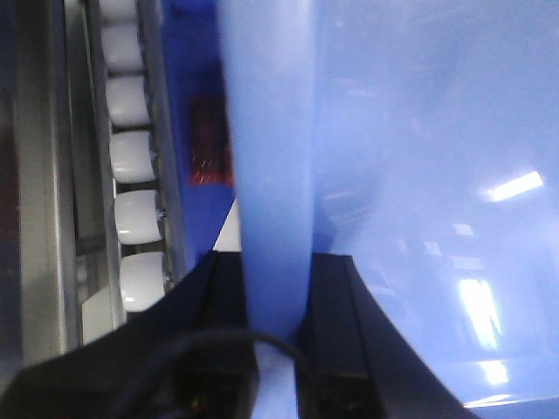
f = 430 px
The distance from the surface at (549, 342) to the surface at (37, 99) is thirty centimetres.
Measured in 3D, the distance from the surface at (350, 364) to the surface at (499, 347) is seventeen centimetres.
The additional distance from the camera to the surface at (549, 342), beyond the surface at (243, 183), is twelve centimetres.
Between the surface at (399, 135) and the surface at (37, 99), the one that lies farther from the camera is the surface at (37, 99).
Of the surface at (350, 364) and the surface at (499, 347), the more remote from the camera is the surface at (499, 347).
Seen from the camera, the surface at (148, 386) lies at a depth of six centimetres.
